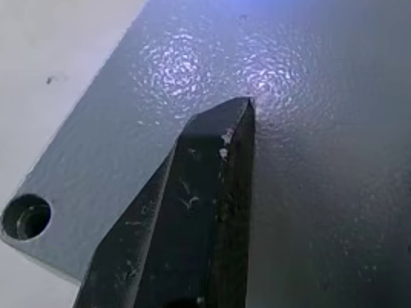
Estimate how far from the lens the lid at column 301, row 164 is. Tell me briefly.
About 10 centimetres.
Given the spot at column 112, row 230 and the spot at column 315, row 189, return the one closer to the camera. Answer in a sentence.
It looks like the spot at column 112, row 230 is nearer.
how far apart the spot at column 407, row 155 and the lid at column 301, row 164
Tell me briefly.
roughly 2 centimetres
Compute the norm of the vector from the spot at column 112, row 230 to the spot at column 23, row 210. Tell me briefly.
About 4 centimetres, straight-line.
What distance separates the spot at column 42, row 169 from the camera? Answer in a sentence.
The camera is 11 centimetres from the spot at column 42, row 169.
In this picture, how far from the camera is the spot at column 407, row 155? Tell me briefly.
Approximately 10 centimetres.
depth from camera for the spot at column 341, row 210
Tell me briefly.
Approximately 10 centimetres.
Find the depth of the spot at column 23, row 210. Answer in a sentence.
Its depth is about 11 centimetres.
